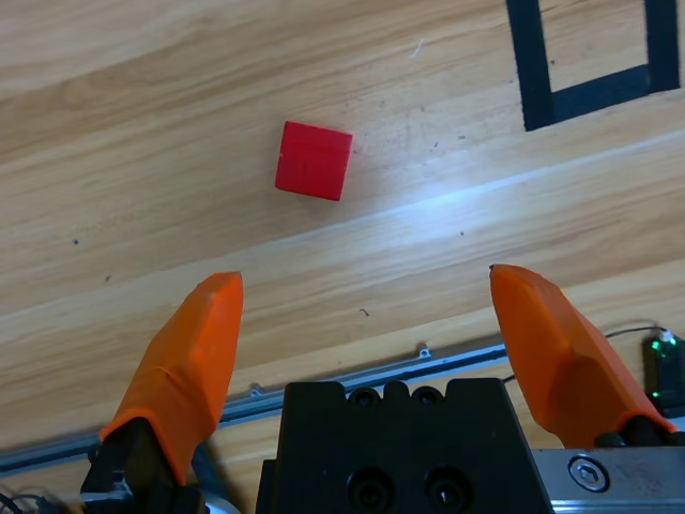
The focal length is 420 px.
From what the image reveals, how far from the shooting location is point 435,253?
30.4cm

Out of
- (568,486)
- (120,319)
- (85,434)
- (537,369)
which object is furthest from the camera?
(85,434)

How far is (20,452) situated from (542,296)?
0.435 meters

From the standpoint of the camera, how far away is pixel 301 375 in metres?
0.332

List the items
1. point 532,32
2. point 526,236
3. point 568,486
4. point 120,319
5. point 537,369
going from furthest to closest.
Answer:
point 120,319, point 526,236, point 532,32, point 537,369, point 568,486

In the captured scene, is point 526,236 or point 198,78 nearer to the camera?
point 198,78

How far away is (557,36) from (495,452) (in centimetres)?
28.6

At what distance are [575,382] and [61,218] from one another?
0.330m

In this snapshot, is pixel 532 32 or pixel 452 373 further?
pixel 452 373

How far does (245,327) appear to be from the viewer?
32.1 cm

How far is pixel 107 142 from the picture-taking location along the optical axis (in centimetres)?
28.4

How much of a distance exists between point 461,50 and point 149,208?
23.5cm

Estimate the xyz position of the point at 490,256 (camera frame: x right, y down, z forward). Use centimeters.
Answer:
(10.8, -0.3, 30.4)

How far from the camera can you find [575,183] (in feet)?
0.949

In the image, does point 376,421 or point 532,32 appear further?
point 532,32

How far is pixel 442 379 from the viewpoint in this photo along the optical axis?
0.323 m

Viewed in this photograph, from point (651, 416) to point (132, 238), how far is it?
0.310m

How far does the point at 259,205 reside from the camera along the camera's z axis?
295mm

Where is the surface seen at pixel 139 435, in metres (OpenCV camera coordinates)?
(-0.037, 0.032, 0.077)

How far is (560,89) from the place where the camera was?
272 millimetres

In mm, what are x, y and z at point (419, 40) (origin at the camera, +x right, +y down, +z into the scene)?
(49, -139, 265)

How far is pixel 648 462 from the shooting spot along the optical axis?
6.8cm

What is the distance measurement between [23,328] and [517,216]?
0.381 m
